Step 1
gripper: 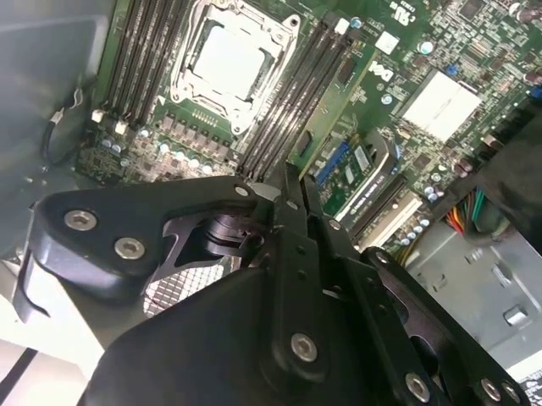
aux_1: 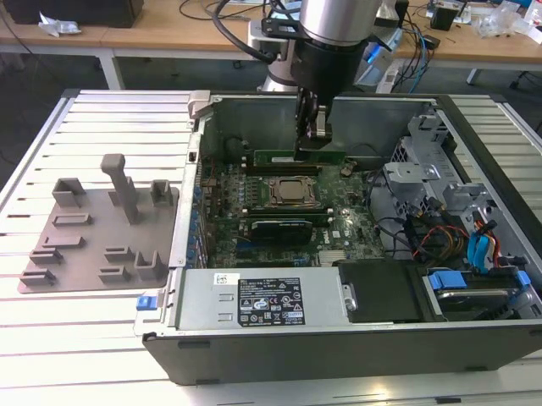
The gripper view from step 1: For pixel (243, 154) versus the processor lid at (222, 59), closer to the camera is the processor lid at (222, 59).
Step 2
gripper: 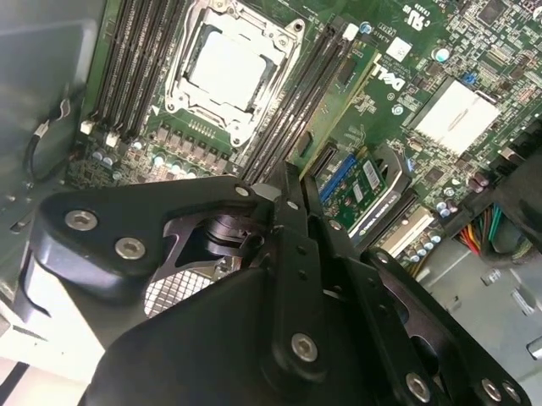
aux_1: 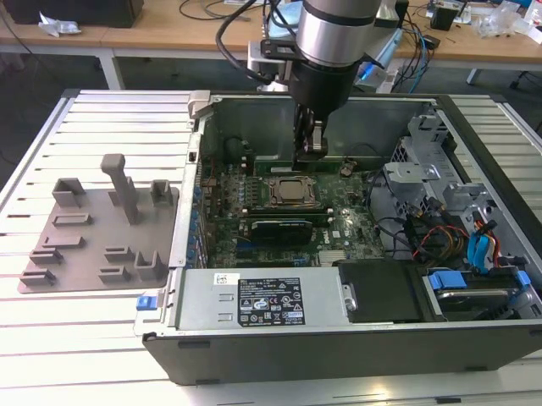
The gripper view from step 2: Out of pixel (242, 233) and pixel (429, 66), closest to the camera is pixel (242, 233).
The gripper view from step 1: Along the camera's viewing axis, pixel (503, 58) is 24 cm out.
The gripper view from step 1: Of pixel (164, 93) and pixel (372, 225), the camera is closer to pixel (164, 93).
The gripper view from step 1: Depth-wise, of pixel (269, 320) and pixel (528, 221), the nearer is pixel (269, 320).
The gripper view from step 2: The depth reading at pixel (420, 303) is 11 cm.
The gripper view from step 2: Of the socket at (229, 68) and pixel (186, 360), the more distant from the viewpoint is the socket at (229, 68).
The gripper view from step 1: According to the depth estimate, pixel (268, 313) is 7 cm from the camera.
